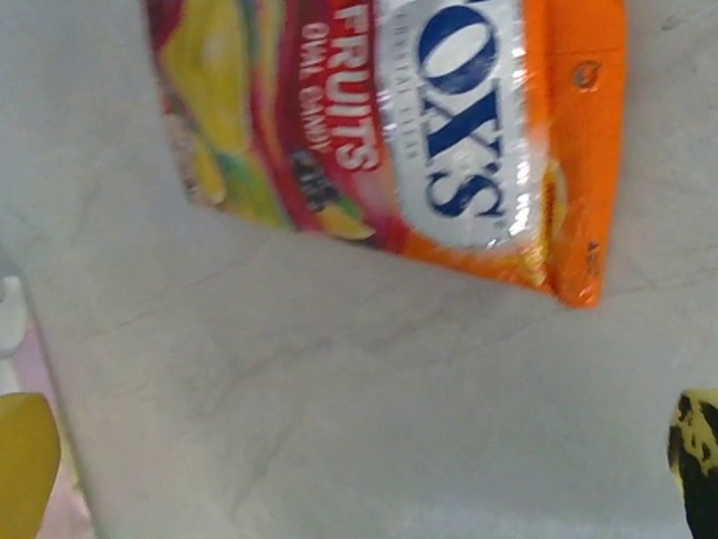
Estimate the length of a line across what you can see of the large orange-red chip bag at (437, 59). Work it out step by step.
True size ≈ 13.0 cm
Opposite edges: (156, 63), (624, 57)
Apparent size = √((624 - 156)² + (63 - 57)²) = 468 px
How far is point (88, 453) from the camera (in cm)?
31.6
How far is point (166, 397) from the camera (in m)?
0.28
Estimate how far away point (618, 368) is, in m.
0.17
